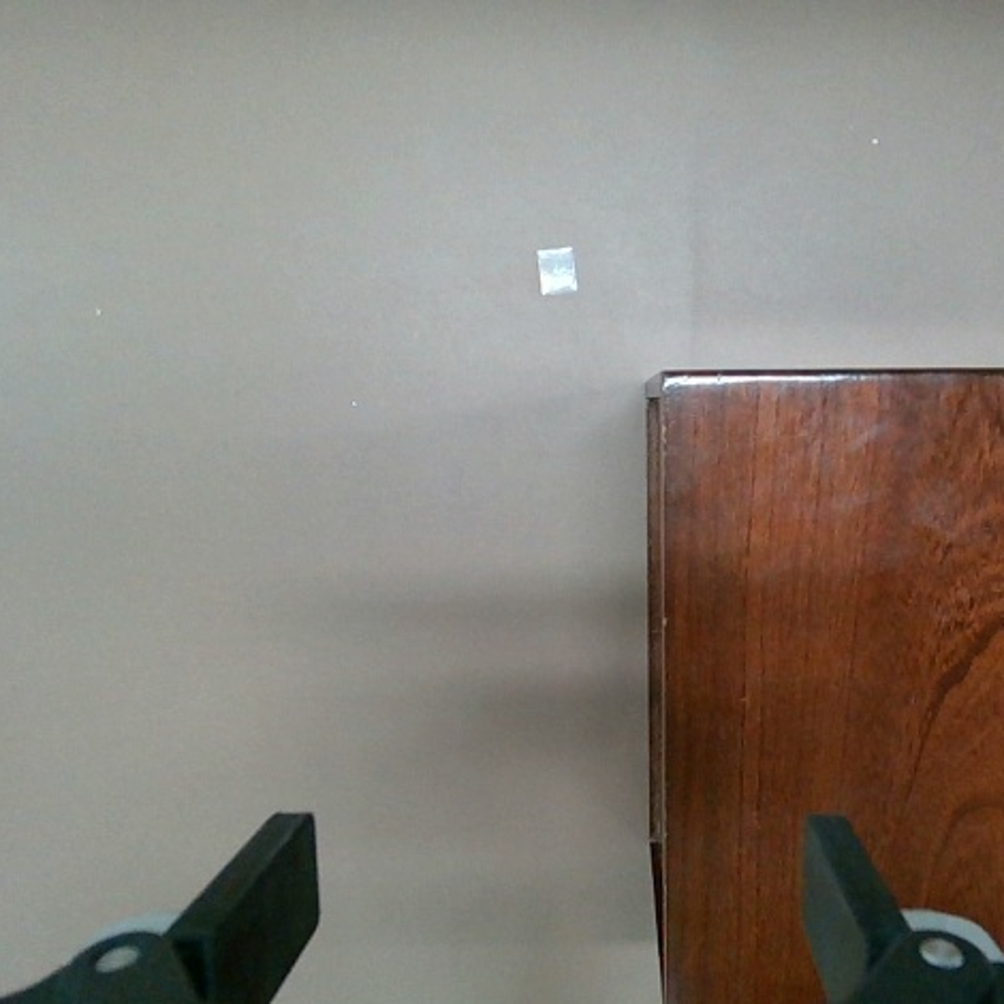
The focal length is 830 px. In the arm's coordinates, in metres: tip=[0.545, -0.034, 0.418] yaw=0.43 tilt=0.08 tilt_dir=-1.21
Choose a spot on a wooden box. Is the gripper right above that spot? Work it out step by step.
Wooden box: pixel (938, 684)
Going straight down, the gripper lands at: (601, 511)
Gap right in the picture ≈ 0.160 m
Gap up in the picture ≈ -0.054 m
Picture right, in the arm's axes = (cos(yaw), sin(yaw)) = (cos(0.43), sin(0.43)) = (0.909, 0.417)
Picture up, in the arm's axes = (-sin(yaw), cos(yaw)) = (-0.417, 0.909)
Move = gap right × picture right + gap up × picture up = 0.160 × (0.909, 0.417) + (-0.054) × (-0.417, 0.909) = (0.168, 0.018) m
Goal = tip + move = (0.545, -0.034) + (0.168, 0.018) = (0.713, -0.016) m
Distance to move = √(0.168² + 0.018²) = 0.169 m
Lined up (within 0.02 m)? 0.169 ≥ 0.02, so no
